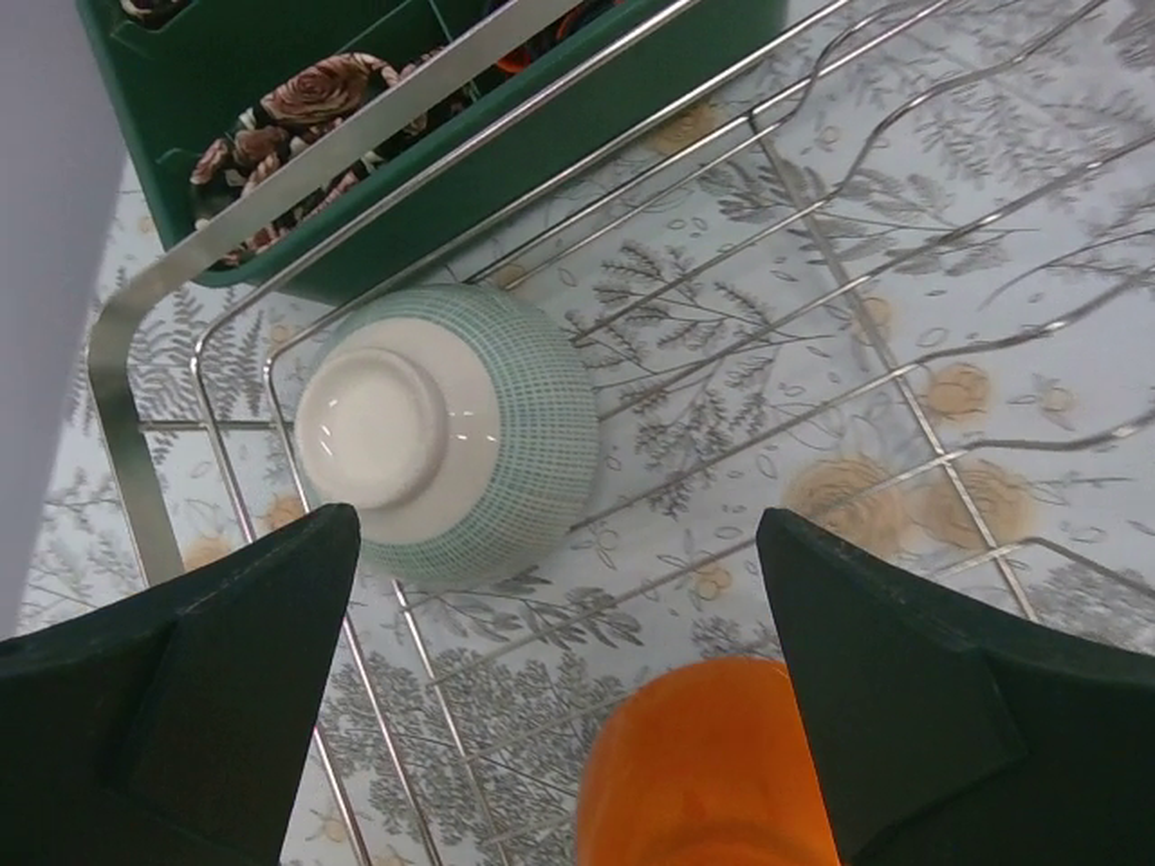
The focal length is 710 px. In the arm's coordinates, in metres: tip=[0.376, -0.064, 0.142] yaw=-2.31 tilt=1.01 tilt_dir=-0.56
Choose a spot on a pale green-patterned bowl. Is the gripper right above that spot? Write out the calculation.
Pale green-patterned bowl: at (446, 415)
Going straight down, the gripper lands at: (650, 521)
Gap right in the image ≈ -0.048 m
Gap up in the image ≈ 0.031 m
Image right, in the arm's axes = (cos(yaw), sin(yaw)) = (cos(-2.31), sin(-2.31)) = (-0.674, -0.739)
Image up, in the arm's axes = (-sin(yaw), cos(yaw)) = (0.739, -0.674)
Move = gap right × image right + gap up × image up = -0.048 × (-0.674, -0.739) + 0.031 × (0.739, -0.674) = (0.055, 0.015) m
Goal = tip + move = (0.376, -0.064) + (0.055, 0.015) = (0.431, -0.049) m
Length of the move = √(0.055² + 0.015²) = 0.057 m
Lined up (within 0.02 m)? 0.057 ≥ 0.02, so no
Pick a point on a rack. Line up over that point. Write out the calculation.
Rack: at (547, 244)
Going straight down, the gripper lands at: (650, 521)
Gap right in the image ≈ -0.041 m
Gap up in the image ≈ 0.112 m
Image right, in the arm's axes = (cos(yaw), sin(yaw)) = (cos(-2.31), sin(-2.31)) = (-0.674, -0.739)
Image up, in the arm's axes = (-sin(yaw), cos(yaw)) = (0.739, -0.674)
Move = gap right × image right + gap up × image up = -0.041 × (-0.674, -0.739) + 0.112 × (0.739, -0.674) = (0.110, -0.045) m
Goal = tip + move = (0.376, -0.064) + (0.110, -0.045) = (0.486, -0.109) m
Length of the move = √(0.110² + (-0.045)²) = 0.119 m
Already lined up (within 0.02 m)? 0.119 ≥ 0.02, so no
